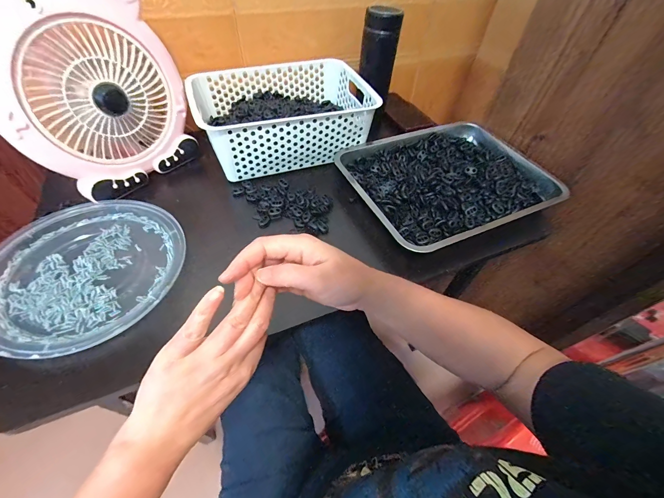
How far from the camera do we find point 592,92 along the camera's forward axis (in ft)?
1.439

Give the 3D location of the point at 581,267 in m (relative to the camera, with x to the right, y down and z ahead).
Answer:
(0.659, 0.049, 0.763)

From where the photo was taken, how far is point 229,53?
600mm

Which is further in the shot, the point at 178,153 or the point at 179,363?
the point at 178,153

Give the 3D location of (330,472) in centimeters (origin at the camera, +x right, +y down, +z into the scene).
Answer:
(-0.3, 32.2, 41.7)

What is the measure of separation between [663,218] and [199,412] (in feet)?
3.042

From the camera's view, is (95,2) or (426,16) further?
(426,16)

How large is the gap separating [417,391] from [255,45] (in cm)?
74.9

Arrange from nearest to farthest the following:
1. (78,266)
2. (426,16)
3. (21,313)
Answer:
(21,313) < (78,266) < (426,16)

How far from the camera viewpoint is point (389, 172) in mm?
545

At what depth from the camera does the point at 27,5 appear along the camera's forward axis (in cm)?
34.7

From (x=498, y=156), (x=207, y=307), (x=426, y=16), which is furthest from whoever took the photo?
(x=426, y=16)

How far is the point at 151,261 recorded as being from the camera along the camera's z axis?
1.335 feet

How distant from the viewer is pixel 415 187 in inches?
19.87

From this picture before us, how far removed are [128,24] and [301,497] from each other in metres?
0.712

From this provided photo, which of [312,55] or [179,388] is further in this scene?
[312,55]

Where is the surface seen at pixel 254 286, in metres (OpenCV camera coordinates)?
(-0.065, 0.032, 0.242)

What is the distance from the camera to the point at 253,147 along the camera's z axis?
0.482m

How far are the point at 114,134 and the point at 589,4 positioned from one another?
32.01 inches

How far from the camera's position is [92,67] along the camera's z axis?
408mm

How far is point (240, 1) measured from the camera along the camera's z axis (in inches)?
21.59

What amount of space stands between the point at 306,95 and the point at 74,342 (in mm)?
612

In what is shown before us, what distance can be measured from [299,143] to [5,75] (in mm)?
375
